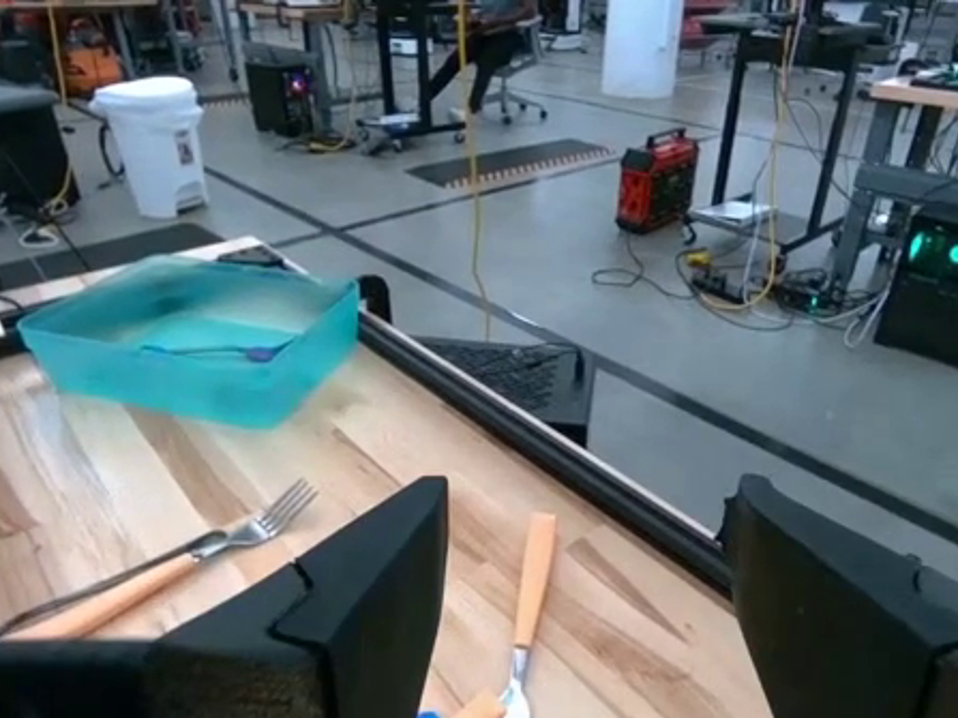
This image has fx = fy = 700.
How far in the gripper's pointing direction does the fork at column 99, row 609 lie beyond the fingertips, in inches?
Answer: 9.8in
Looking at the wrist camera feed, what's the up/down separation between the fork at column 99, row 609 and the gripper's pointing line, in inches?
Answer: 8.6in down
What's the lateral misalignment of the fork at column 99, row 609 relative to the jaws, in inches?
Answer: 10.5in to the left
